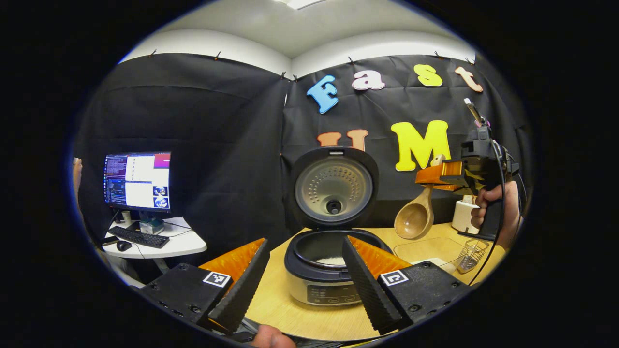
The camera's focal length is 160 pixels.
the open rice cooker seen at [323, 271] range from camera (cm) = 21.3
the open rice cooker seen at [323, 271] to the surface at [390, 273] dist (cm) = 19.2
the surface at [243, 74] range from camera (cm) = 80.2
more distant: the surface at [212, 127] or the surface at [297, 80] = surface at [297, 80]
